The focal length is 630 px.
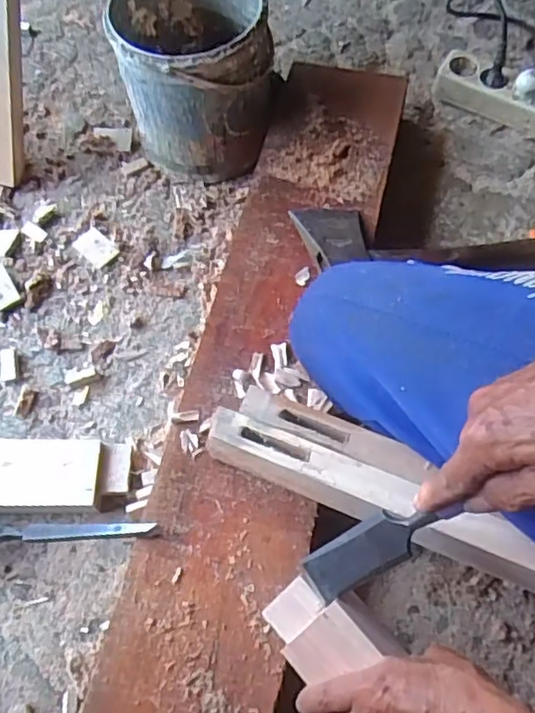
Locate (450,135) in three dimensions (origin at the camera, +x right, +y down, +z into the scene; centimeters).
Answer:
(24.5, -29.5, 84.9)

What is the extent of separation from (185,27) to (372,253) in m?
0.41

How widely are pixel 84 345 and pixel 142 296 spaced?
90 mm

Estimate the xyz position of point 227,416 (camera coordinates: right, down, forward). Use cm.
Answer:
(-3.4, 5.1, 53.5)

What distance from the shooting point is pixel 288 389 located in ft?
2.02

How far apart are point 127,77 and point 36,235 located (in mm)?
225

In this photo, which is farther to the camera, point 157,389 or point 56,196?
point 56,196

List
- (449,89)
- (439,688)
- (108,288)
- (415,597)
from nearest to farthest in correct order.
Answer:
(439,688) < (415,597) < (108,288) < (449,89)

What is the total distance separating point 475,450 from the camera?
14.02 inches

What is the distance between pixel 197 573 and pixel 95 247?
0.43m

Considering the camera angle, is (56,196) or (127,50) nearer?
(127,50)

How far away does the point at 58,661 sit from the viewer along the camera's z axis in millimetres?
571

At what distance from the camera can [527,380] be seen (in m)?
0.36

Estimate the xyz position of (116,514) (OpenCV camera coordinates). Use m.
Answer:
(-0.155, 0.162, 0.638)

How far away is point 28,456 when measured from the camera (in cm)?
64.2

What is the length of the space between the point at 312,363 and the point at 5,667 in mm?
396

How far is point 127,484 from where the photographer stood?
0.64 metres

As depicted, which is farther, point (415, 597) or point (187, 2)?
point (187, 2)

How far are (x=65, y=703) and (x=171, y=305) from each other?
0.42m

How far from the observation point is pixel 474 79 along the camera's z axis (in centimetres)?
83.6

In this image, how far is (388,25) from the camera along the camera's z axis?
95.3 cm

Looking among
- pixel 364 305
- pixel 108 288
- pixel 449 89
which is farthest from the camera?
pixel 449 89

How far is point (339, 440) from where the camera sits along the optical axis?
52.4cm
